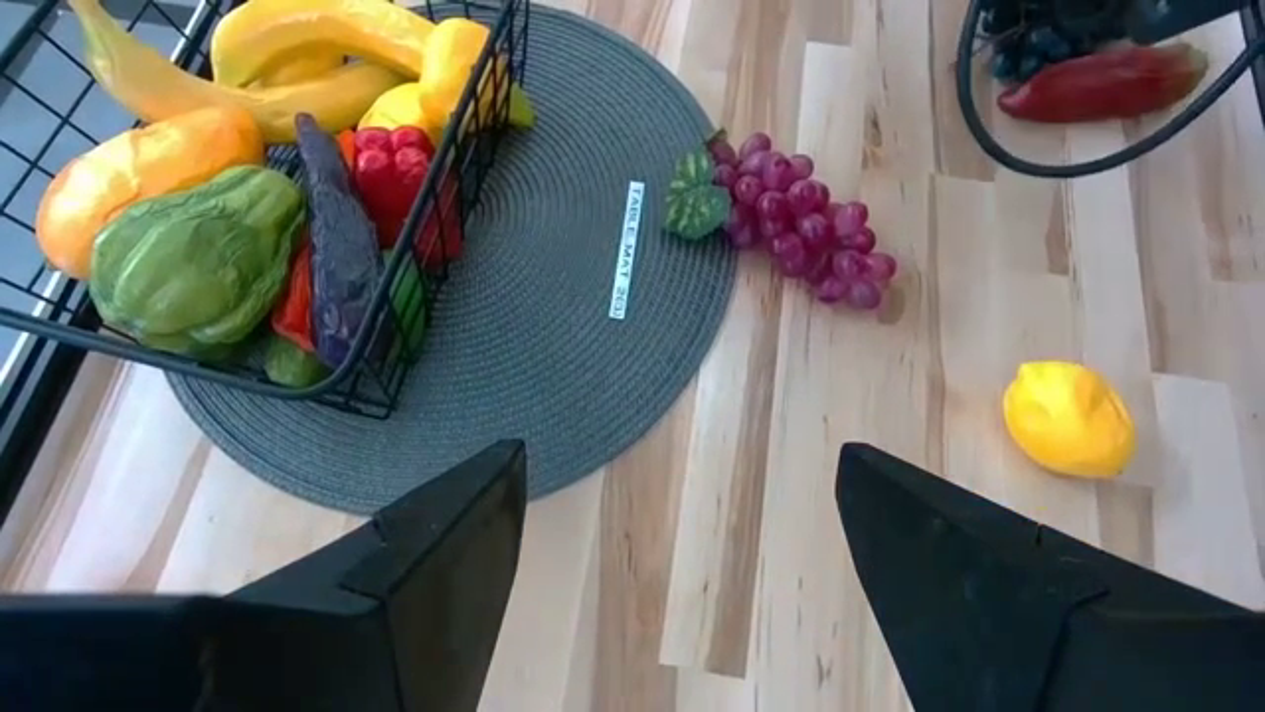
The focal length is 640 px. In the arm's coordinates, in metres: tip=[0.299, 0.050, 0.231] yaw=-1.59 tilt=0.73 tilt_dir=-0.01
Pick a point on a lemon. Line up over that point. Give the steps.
Lemon: at (1070, 424)
Spot straight below the gripper: (663, 573)
Error right in the image ≈ 0.207 m
Error up in the image ≈ 0.068 m
Image right, in the arm's axes = (cos(yaw), sin(yaw)) = (cos(-1.59), sin(-1.59)) = (-0.019, -1.000)
Image up, in the arm's axes = (-sin(yaw), cos(yaw)) = (1.000, -0.019)
Move = error right · image right + error up · image up = 0.207 · (-0.019, -1.000) + 0.068 · (1.000, -0.019) = (0.064, -0.208) m
Target = tip + move = (0.299, 0.050) + (0.064, -0.208) = (0.363, -0.158) m
Distance to move = √(0.064² + (-0.208)²) = 0.218 m
Lined up before the move (within 0.02 m)? 0.218 ≥ 0.02, so no
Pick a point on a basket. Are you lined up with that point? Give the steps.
Basket: at (362, 396)
Spot straight below the gripper: (663, 573)
Error right in the image ≈ -0.170 m
Error up in the image ≈ 0.096 m
Image right, in the arm's axes = (cos(yaw), sin(yaw)) = (cos(-1.59), sin(-1.59)) = (-0.019, -1.000)
Image up, in the arm's axes = (-sin(yaw), cos(yaw)) = (1.000, -0.019)
Move = error right · image right + error up · image up = -0.170 · (-0.019, -1.000) + 0.096 · (1.000, -0.019) = (0.099, 0.168) m
Target = tip + move = (0.299, 0.050) + (0.099, 0.168) = (0.398, 0.218) m
Distance to move = √(0.099² + 0.168²) = 0.195 m
Lined up (within 0.02 m)? 0.195 ≥ 0.02, so no
